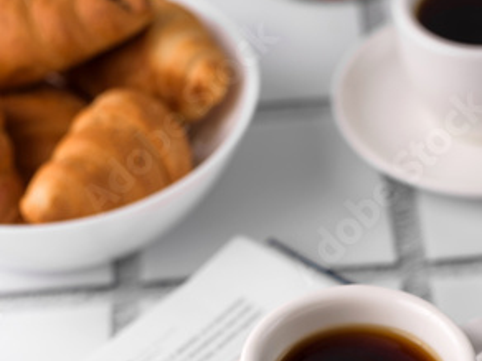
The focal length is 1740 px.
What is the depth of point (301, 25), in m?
0.800
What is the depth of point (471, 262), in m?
0.676
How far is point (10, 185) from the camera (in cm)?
65.5
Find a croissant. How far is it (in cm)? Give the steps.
Position in the image: (109, 159)
Opposite edges: (22, 211), (174, 119)
Span in pixels = sqrt((174 - 22)**2 + (211 - 119)**2) = 178 px
True span ~ 6.7 cm
Distance = focal length * true span / span in pixels = 1740 * 6.7 / 178 = 65.5 cm
